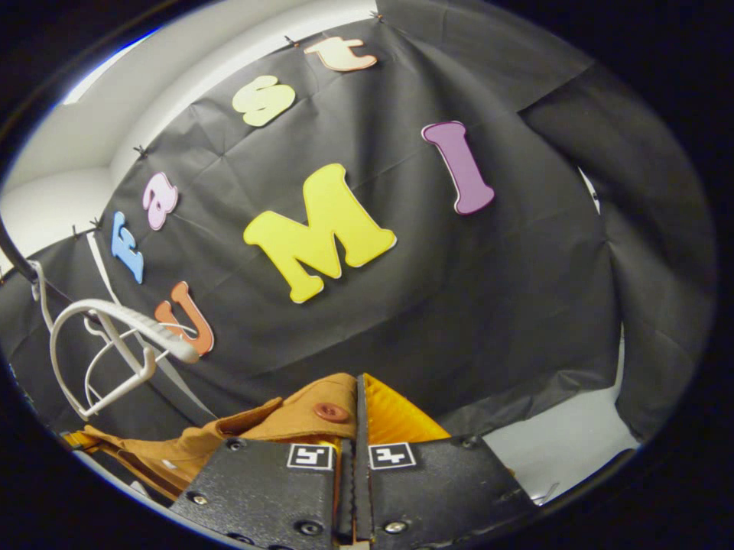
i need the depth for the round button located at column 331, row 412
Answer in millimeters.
82 millimeters.
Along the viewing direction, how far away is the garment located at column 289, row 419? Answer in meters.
0.074 meters.
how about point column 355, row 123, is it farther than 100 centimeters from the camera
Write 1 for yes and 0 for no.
0
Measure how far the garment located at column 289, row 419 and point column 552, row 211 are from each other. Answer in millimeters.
775 millimeters.
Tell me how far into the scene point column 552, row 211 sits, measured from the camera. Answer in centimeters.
53.2 centimeters.
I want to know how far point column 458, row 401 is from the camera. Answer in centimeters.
78.3 centimeters.
